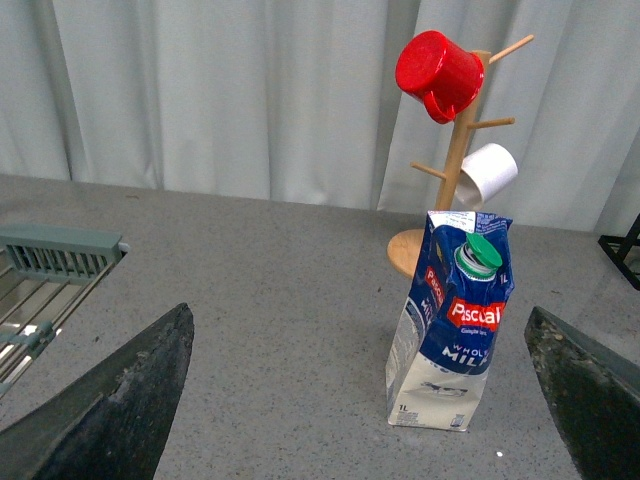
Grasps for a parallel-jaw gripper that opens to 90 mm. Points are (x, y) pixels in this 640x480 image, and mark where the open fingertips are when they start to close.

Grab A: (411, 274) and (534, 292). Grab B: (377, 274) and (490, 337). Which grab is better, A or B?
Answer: A

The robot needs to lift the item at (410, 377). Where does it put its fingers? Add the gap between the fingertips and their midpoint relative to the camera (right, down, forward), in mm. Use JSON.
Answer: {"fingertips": [[408, 258], [523, 283]], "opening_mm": 84, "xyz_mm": [109, 19, 300]}

